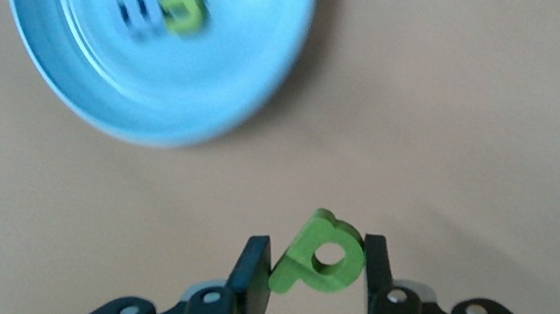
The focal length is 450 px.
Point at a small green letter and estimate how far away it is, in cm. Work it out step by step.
Pixel: (297, 264)
Edge pixels: (291, 243), (348, 285)
Span in pixels = √((348 - 291)² + (285 - 243)²) = 71 px
Physical span ≈ 2.4 cm
Distance from the camera = focal length · physical span / span in pixels = 450 · 2.4 / 71 = 15.2 cm
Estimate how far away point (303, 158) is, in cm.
26.3
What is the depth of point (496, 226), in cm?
23.9
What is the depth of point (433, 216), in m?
0.248
